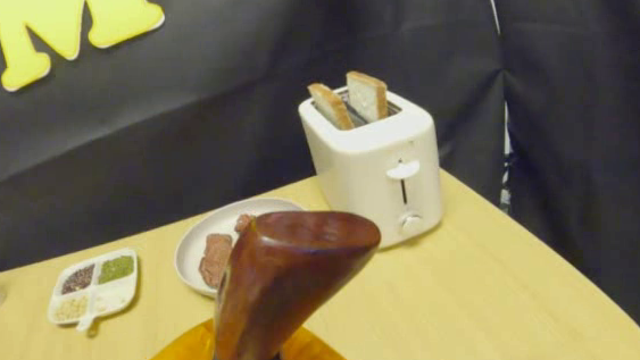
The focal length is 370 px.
the spot at pixel [351, 352] depth from viewpoint: 31.6 cm
the spot at pixel [113, 183] depth from viewpoint: 61.7 cm
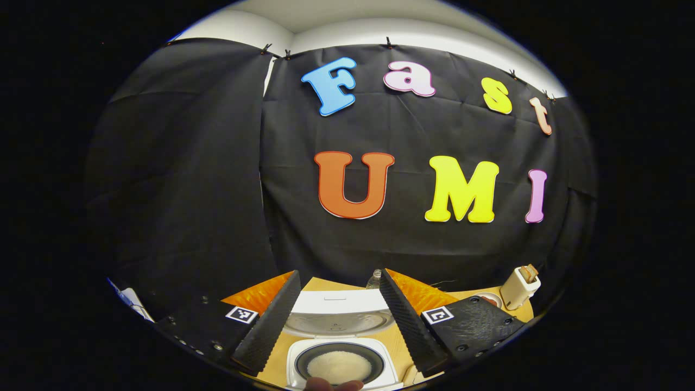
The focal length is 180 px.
the spot at pixel [342, 178] depth from viewpoint: 64.8 cm
the spot at pixel [473, 205] depth from viewpoint: 54.9 cm
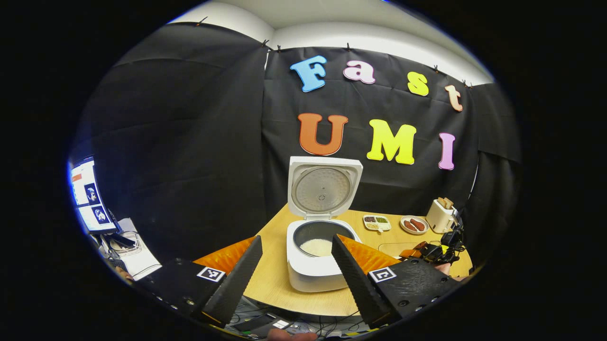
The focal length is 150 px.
the spot at pixel [338, 81] depth from viewpoint: 78.8 cm
the spot at pixel [183, 112] depth from viewpoint: 47.9 cm
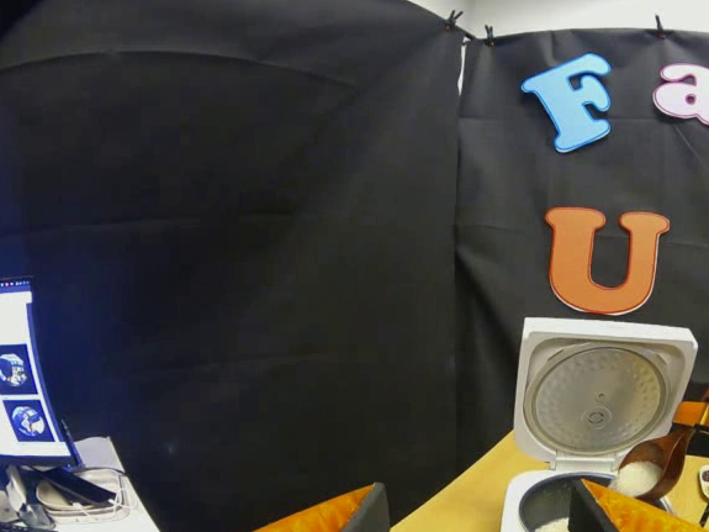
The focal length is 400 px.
the spot at pixel [627, 428] depth from viewpoint: 37.9 cm
the spot at pixel [469, 321] depth from viewpoint: 99.7 cm
